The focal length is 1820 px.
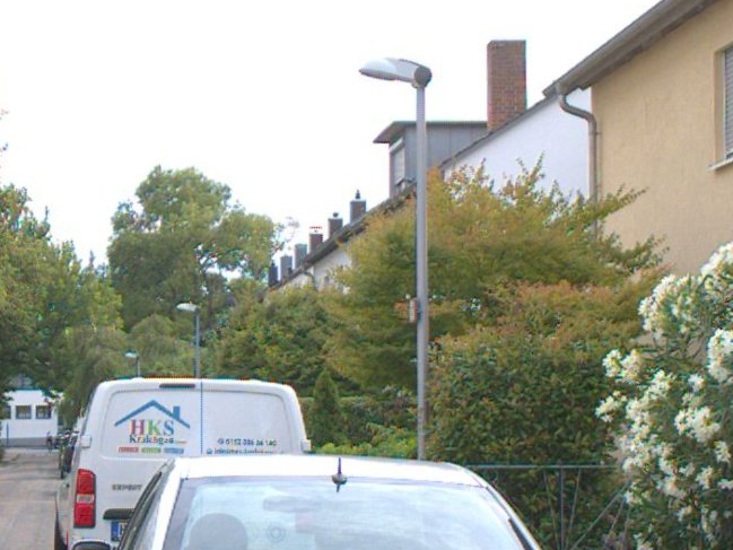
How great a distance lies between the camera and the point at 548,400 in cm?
1544

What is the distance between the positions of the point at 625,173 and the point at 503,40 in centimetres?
1668

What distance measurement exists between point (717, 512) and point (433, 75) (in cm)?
734

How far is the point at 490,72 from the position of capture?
40.2m

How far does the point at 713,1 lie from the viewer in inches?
800

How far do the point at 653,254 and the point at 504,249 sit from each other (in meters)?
1.91

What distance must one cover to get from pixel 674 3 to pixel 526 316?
13.7 ft

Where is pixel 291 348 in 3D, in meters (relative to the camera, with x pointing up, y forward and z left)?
(-1.35, 35.33, 1.44)

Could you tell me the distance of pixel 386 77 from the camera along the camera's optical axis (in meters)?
16.2

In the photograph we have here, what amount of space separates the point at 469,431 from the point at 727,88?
7.00 m

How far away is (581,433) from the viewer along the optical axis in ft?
50.5

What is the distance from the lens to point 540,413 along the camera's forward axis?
15516 millimetres

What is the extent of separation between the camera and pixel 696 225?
2135 centimetres

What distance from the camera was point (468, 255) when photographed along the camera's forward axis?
19.1 m

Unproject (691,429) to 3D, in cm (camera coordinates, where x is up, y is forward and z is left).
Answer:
(-74, 930, -161)

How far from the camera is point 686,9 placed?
20.7 metres

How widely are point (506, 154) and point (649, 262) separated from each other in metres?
15.5

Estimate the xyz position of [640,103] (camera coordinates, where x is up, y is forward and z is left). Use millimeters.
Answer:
(2008, 23410, -3359)
